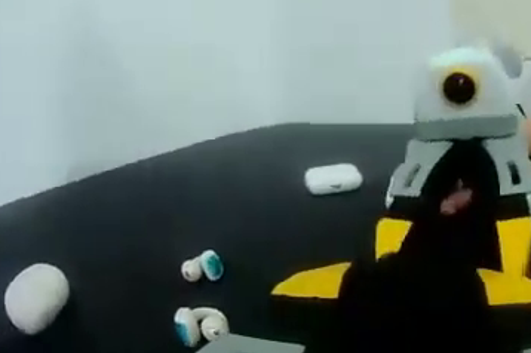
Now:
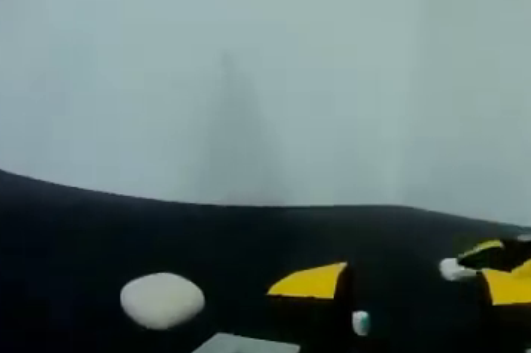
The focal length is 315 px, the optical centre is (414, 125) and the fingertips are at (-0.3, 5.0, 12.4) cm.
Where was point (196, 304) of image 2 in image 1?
[63, 295]
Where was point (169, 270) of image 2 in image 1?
[37, 261]
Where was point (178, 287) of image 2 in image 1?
[47, 279]
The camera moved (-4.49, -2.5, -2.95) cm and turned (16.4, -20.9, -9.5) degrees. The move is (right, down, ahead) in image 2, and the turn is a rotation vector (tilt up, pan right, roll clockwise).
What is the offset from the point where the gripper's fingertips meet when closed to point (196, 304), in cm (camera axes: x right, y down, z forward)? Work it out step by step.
Match in image 1: (63, 295)
Lens distortion: too large to triangulate
Depth ≈ 13.9 cm
Right of the camera ≈ -13.9 cm
Down from the camera ≈ 11.4 cm
Offset = (right, down, depth) - fingertips = (-13.9, 11.4, 13.9) - (-0.3, 5.0, 12.4) = (-13.6, 6.4, 1.5) cm
Would closing now pinch that exact spot? no
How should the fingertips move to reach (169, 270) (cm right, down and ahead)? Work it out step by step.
Match in image 1: (37, 261)
Lens distortion: too large to triangulate
Depth ≈ 19.1 cm
Right of the camera ≈ -21.5 cm
Down from the camera ≈ 12.8 cm
Offset = (right, down, depth) - fingertips = (-21.5, 12.8, 19.1) - (-0.3, 5.0, 12.4) = (-21.2, 7.8, 6.7) cm
Would closing now pinch that exact spot? no
